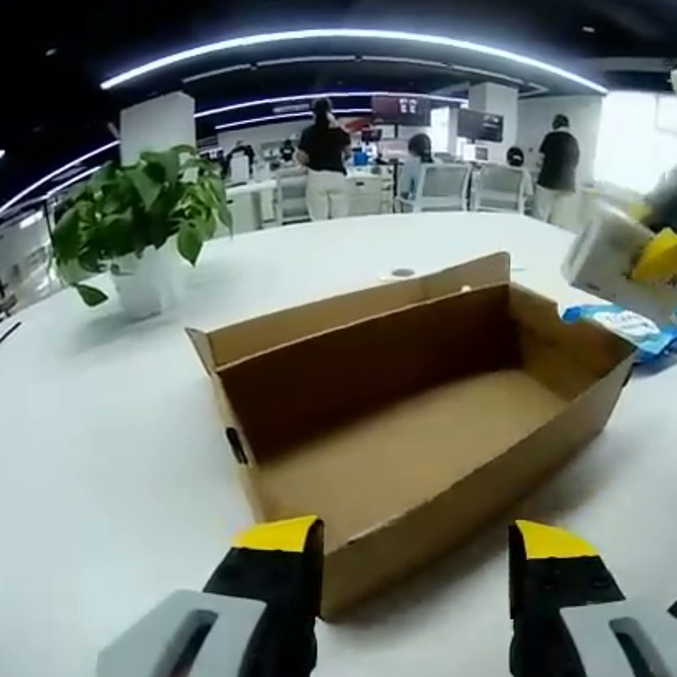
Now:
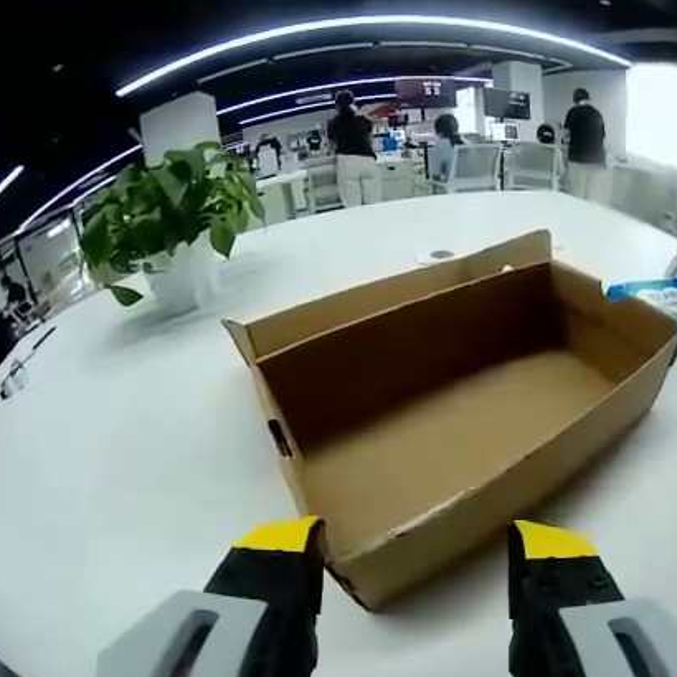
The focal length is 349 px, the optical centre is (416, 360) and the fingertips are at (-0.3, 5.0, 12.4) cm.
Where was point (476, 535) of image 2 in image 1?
[426, 548]
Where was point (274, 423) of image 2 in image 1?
[232, 431]
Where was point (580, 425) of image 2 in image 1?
[530, 441]
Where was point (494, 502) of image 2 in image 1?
[442, 516]
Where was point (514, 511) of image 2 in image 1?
[467, 522]
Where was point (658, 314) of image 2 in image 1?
[612, 336]
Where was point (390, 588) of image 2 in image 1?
[346, 596]
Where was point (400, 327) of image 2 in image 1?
[358, 342]
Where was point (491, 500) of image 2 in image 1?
[439, 514]
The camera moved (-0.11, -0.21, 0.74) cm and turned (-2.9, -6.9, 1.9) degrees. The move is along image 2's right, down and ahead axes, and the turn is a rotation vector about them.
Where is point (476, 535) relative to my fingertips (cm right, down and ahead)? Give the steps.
Same point in image 1: (426, 548)
Lens distortion: too large to triangulate
Depth by eye ≈ 17.5 cm
Right of the camera ≈ 3.3 cm
Down from the camera ≈ 9.8 cm
Offset = (right, down, depth) − fingertips = (3.3, 9.8, 17.5) − (-0.3, 5.0, 12.4) = (3.6, 4.8, 5.1) cm
Would the fingertips close on that exact spot? no
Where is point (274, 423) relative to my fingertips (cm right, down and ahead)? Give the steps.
Same point in image 1: (232, 431)
Lens distortion: too large to triangulate
Depth by eye ≈ 17.8 cm
Right of the camera ≈ -7.8 cm
Down from the camera ≈ 3.5 cm
Offset = (right, down, depth) − fingertips = (-7.8, 3.5, 17.8) − (-0.3, 5.0, 12.4) = (-7.5, -1.5, 5.4) cm
Would the fingertips close on that exact spot? no
